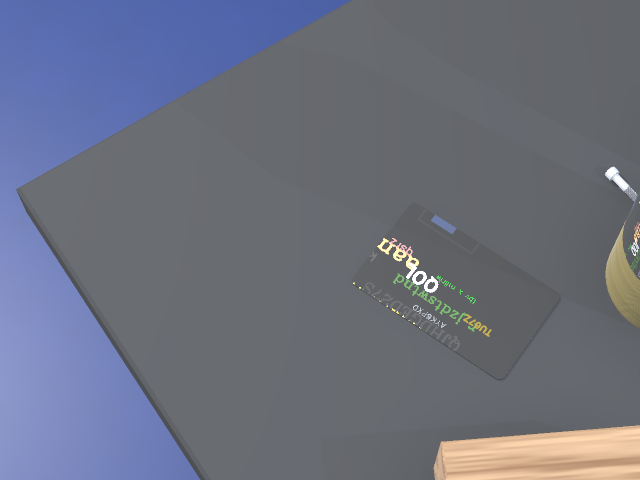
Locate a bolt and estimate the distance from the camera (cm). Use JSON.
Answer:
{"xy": [620, 182], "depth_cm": 64.0}

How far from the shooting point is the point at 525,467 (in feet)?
1.771

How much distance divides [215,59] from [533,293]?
36.96 inches

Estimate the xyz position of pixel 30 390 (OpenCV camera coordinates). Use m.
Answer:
(-0.296, 0.154, 1.328)

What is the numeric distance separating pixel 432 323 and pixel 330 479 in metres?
0.089

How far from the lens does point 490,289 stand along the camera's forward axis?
24.41 inches

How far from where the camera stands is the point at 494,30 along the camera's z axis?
685 millimetres

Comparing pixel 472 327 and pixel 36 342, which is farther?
pixel 36 342

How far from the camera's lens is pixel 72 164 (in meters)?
0.651

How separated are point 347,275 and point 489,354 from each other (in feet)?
0.255

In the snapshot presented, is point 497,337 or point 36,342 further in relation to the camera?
point 36,342

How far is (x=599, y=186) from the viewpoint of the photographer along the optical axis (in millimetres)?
645

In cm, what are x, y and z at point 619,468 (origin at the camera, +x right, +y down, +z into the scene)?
(12.5, 9.5, 53.9)

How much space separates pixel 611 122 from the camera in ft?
2.168

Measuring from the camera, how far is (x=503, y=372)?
23.70 inches

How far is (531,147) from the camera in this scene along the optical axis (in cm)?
65.5

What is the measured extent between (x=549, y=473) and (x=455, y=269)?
0.404ft

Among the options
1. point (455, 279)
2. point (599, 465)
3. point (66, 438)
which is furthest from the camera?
point (66, 438)
